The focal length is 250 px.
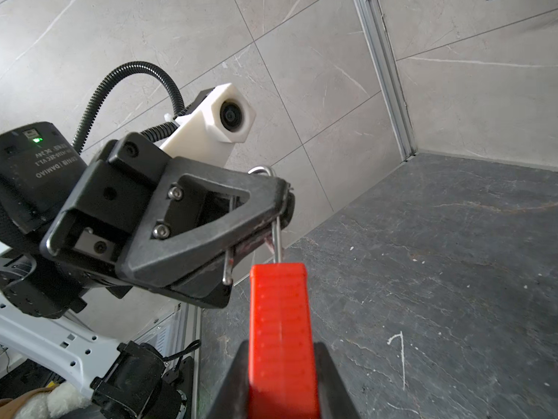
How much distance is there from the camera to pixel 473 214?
1.408ft

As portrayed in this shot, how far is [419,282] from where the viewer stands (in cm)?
38.1

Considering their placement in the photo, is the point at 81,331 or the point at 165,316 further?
the point at 165,316

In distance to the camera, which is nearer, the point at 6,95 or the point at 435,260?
the point at 435,260

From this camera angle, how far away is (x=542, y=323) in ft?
0.886

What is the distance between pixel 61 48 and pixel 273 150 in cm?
46.5

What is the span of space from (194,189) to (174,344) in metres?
0.552

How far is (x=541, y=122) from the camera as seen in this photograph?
0.423 m

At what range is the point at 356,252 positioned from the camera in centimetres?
50.4

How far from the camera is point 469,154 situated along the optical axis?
0.582 metres

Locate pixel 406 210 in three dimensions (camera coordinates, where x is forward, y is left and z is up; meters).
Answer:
(0.527, -0.271, -0.002)

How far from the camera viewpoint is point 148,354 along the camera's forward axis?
15.25 inches

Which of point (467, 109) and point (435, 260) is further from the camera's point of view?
point (467, 109)

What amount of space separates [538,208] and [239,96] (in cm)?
47.4

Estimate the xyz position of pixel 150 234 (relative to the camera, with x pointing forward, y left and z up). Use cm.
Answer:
(12.2, 6.3, -1.1)

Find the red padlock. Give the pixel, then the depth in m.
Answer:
[281,335], 0.076 m

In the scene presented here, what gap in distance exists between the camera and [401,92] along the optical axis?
681 mm

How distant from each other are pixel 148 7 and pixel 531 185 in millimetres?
780
